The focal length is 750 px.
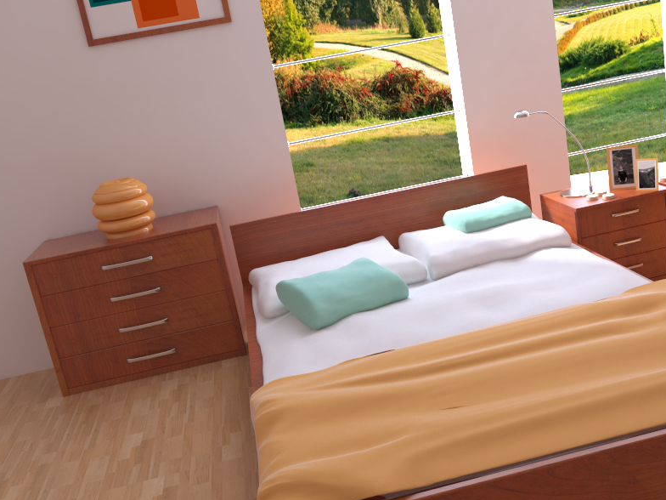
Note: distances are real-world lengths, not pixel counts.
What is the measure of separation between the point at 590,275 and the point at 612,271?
2.9 inches

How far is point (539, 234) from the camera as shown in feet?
10.0

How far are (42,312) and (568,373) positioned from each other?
7.36 ft

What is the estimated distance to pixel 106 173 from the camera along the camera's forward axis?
3537 millimetres

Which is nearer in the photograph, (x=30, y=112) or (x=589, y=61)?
(x=30, y=112)

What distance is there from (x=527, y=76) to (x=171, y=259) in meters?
1.95

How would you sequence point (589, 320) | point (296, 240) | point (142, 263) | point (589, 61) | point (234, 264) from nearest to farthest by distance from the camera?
point (589, 320) → point (142, 263) → point (296, 240) → point (234, 264) → point (589, 61)

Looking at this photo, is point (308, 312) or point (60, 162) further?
point (60, 162)

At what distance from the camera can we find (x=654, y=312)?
2215mm

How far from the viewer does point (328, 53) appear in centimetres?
559

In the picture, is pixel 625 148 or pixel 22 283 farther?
pixel 22 283

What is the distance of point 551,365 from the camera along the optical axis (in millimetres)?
2018

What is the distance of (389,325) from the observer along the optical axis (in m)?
2.57

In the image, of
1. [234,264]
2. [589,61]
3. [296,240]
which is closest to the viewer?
[296,240]

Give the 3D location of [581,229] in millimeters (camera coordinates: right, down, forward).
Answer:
(1063, -89, 3189)

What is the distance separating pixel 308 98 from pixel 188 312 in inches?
108

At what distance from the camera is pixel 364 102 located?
5.71m

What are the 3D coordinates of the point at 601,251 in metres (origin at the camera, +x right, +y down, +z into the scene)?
(1.16, 0.01, 3.23)

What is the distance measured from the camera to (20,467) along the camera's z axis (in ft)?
9.10

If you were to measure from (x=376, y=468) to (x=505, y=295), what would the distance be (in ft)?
3.66

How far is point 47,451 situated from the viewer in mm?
2859

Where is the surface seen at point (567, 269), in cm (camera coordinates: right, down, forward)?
(88, 8, 281)

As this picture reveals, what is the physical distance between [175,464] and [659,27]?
4737 mm
